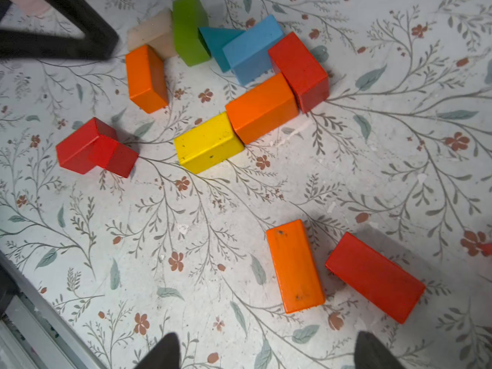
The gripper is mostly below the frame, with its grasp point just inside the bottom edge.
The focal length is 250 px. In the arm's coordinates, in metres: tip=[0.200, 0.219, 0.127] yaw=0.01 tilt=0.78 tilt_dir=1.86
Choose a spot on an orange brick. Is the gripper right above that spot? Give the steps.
Orange brick: at (299, 281)
Where the gripper would land: (310, 313)
Gap right in the image ≈ -0.005 m
Gap up in the image ≈ 0.023 m
Image right, in the arm's axes = (cos(yaw), sin(yaw)) = (cos(0.01), sin(0.01)) = (1.000, 0.010)
Image up, in the arm's axes = (-sin(yaw), cos(yaw)) = (-0.010, 1.000)
Move = gap right × image right + gap up × image up = -0.005 × (1.000, 0.010) + 0.023 × (-0.010, 1.000) = (-0.005, 0.023) m
Target = tip + move = (0.200, 0.219) + (-0.005, 0.023) = (0.195, 0.242) m
Length of the move = √((-0.005)² + 0.023²) = 0.024 m
Lined up (within 0.02 m)? 0.024 ≥ 0.02, so no
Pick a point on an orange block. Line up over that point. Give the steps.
Orange block: at (264, 108)
Where the gripper would land: (310, 313)
Gap right in the image ≈ -0.032 m
Gap up in the image ≈ 0.161 m
Image right, in the arm's axes = (cos(yaw), sin(yaw)) = (cos(0.01), sin(0.01)) = (1.000, 0.010)
Image up, in the arm's axes = (-sin(yaw), cos(yaw)) = (-0.010, 1.000)
Move = gap right × image right + gap up × image up = -0.032 × (1.000, 0.010) + 0.161 × (-0.010, 1.000) = (-0.034, 0.161) m
Target = tip + move = (0.200, 0.219) + (-0.034, 0.161) = (0.166, 0.380) m
Length of the move = √((-0.034)² + 0.161²) = 0.165 m
Already lined up (within 0.02 m)? 0.165 ≥ 0.02, so no
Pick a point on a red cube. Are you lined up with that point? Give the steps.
Red cube: at (294, 61)
Where the gripper would land: (310, 313)
Gap right in the image ≈ -0.004 m
Gap up in the image ≈ 0.200 m
Image right, in the arm's axes = (cos(yaw), sin(yaw)) = (cos(0.01), sin(0.01)) = (1.000, 0.010)
Image up, in the arm's axes = (-sin(yaw), cos(yaw)) = (-0.010, 1.000)
Move = gap right × image right + gap up × image up = -0.004 × (1.000, 0.010) + 0.200 × (-0.010, 1.000) = (-0.006, 0.200) m
Target = tip + move = (0.200, 0.219) + (-0.006, 0.200) = (0.194, 0.419) m
Length of the move = √((-0.006)² + 0.200²) = 0.200 m
Lined up (within 0.02 m)? 0.200 ≥ 0.02, so no
